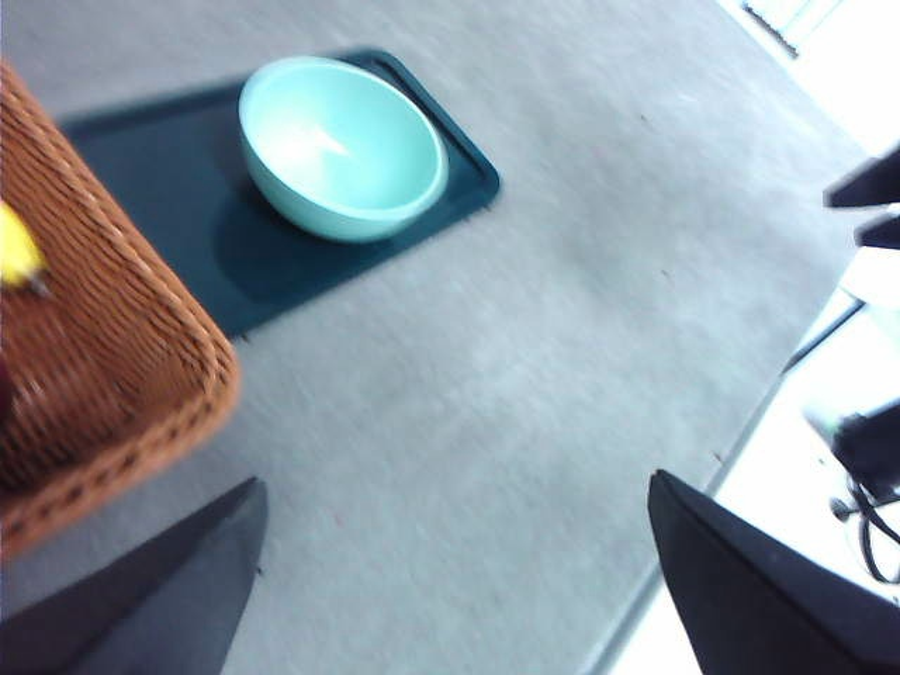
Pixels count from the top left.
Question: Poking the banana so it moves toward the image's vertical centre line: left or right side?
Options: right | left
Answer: left

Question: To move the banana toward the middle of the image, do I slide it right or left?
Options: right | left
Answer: right

